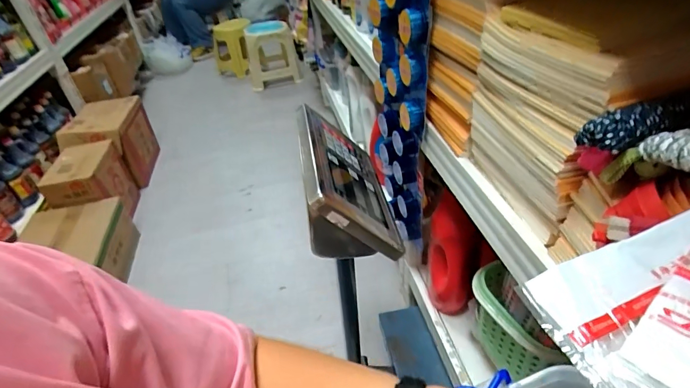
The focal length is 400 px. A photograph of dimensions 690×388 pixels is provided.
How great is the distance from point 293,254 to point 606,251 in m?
1.191

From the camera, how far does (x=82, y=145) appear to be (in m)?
1.496

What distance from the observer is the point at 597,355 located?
20.0 cm

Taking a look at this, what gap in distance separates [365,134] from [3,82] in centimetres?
129.9

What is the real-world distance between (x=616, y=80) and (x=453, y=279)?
0.583m

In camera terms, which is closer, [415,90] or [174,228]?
[415,90]

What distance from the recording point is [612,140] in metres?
0.297

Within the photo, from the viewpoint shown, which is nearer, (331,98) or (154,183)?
(154,183)

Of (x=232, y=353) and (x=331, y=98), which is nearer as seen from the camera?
(x=232, y=353)

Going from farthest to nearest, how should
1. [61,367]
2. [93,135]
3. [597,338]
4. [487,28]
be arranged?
[93,135]
[487,28]
[597,338]
[61,367]

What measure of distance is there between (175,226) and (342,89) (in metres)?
1.031

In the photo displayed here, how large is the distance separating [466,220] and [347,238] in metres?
0.379

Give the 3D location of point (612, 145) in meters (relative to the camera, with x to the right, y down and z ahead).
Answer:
(0.201, -0.036, 0.297)

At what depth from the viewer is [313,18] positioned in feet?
6.817

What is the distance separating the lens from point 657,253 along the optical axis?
235mm

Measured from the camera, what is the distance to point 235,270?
4.485ft

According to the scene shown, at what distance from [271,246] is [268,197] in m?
0.270

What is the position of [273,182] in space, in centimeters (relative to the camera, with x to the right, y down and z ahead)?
(-30.5, -5.1, 169.1)

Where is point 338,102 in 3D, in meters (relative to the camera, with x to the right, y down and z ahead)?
(-0.032, -0.479, 2.082)

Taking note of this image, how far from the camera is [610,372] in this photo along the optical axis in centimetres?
19.5

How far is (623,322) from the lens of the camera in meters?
0.210

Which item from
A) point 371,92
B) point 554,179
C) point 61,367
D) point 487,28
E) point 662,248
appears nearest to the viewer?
point 61,367

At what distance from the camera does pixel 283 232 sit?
1.470 m
